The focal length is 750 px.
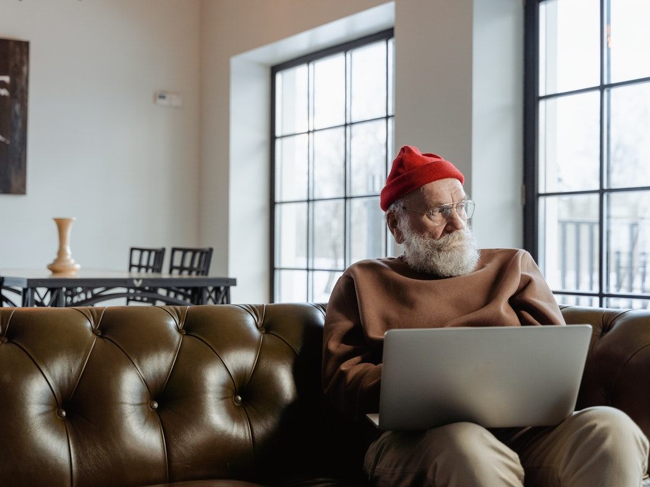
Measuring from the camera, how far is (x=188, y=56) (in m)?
6.33

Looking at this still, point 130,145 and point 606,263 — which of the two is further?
point 130,145

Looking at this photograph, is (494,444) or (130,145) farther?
(130,145)

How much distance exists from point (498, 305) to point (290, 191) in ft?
13.9

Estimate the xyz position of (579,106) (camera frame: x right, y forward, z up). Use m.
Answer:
(1.26, 3.69, 0.68)

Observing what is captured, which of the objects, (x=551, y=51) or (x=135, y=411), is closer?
(x=135, y=411)

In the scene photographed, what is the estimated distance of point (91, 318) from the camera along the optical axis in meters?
1.79

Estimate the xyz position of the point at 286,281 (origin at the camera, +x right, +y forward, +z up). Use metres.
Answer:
(-0.31, 5.96, -0.30)

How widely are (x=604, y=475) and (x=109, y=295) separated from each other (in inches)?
122

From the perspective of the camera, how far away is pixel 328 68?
551cm

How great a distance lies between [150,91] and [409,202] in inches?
179

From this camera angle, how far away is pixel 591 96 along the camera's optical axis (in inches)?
143

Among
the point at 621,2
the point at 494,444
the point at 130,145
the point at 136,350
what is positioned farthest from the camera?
the point at 130,145

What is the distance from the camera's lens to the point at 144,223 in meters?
6.14

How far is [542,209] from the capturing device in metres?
3.88

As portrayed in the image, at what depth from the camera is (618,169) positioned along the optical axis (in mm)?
3506

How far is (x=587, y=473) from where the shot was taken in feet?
4.68

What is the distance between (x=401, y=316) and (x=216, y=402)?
0.50 metres

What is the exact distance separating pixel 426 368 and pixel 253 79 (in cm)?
492

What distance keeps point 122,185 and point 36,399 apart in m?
4.62

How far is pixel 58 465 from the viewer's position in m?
1.57

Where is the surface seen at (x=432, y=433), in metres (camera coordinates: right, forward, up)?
(0.22, 1.54, -0.39)

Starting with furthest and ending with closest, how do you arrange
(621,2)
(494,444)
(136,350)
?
(621,2), (136,350), (494,444)
